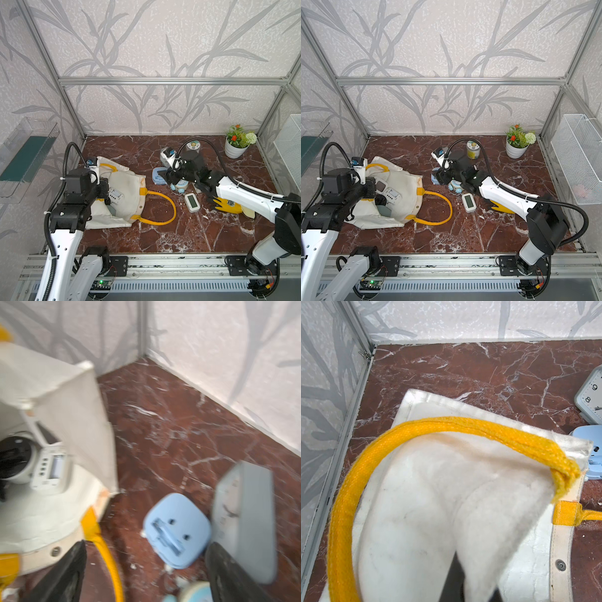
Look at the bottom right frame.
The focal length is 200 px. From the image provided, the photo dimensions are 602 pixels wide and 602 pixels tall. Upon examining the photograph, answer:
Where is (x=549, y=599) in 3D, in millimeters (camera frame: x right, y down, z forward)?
(140, 197, 270)

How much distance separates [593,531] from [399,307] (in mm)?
628

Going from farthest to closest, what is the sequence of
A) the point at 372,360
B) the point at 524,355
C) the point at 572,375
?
the point at 372,360, the point at 524,355, the point at 572,375

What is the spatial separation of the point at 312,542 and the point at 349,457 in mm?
161

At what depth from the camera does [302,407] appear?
1.320ft

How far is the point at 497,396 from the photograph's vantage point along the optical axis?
443mm

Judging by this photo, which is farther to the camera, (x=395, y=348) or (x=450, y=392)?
(x=395, y=348)

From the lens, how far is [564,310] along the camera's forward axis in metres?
0.473

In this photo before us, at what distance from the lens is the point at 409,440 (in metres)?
0.144

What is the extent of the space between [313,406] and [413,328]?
317 millimetres

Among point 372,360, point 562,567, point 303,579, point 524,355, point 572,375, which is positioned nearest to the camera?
point 562,567

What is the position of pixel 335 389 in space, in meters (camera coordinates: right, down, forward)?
(-0.269, -0.138, 0.488)

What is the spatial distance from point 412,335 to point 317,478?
0.417 meters

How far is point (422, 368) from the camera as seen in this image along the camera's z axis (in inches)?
19.73

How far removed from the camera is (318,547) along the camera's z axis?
1.163 feet

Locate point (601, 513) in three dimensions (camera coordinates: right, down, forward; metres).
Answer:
(0.256, 0.099, 0.311)

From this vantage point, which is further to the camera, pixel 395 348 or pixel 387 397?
pixel 395 348

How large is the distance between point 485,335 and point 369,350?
1.096 feet

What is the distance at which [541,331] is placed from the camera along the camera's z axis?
1.717ft

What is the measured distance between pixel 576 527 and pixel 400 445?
12.72 inches

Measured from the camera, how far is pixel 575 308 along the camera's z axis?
466mm

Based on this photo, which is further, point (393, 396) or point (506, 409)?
point (393, 396)

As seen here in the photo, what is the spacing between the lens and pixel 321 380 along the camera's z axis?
0.447m
